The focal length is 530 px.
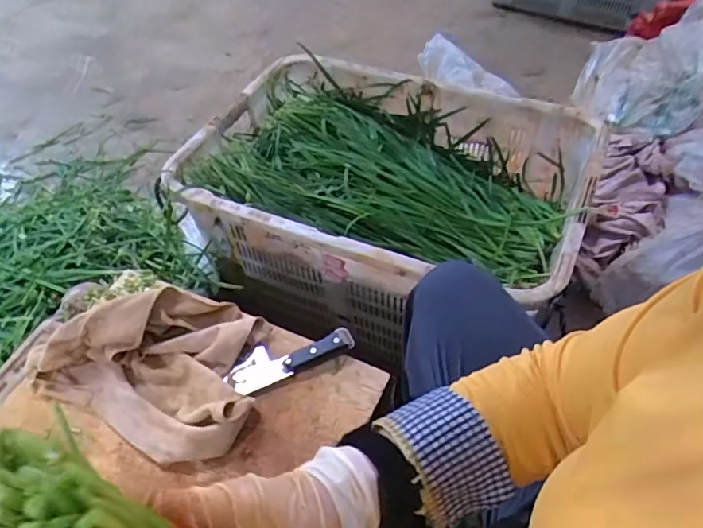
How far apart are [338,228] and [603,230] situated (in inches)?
26.00

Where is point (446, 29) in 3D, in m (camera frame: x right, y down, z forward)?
(0.425, -1.048, 2.382)

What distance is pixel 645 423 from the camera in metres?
0.244

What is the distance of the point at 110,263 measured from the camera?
925 mm

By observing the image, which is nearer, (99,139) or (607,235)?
(607,235)

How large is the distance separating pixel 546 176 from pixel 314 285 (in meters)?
0.547

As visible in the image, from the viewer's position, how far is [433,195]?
3.221 feet

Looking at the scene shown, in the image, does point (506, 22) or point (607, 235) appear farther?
point (506, 22)

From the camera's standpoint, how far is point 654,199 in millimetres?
1204

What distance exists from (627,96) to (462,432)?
129.4 centimetres

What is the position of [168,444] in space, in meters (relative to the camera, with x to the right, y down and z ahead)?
(-0.192, 0.191, 0.561)

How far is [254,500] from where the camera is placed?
292mm

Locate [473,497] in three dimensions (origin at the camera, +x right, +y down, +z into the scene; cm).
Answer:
(8.0, 15.3, 35.0)

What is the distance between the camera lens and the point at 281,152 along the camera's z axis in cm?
100.9

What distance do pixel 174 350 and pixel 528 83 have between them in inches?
75.06

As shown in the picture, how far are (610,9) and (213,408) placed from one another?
2.667 meters

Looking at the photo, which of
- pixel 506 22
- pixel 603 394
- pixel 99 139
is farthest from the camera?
pixel 506 22

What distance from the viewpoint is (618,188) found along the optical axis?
4.028ft

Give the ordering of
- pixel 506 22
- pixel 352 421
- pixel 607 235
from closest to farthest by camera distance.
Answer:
pixel 352 421, pixel 607 235, pixel 506 22

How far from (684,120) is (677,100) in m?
0.071

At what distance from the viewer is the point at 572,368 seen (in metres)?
0.352

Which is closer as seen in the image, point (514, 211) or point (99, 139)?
point (514, 211)

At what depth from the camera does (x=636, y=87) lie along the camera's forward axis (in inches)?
53.55
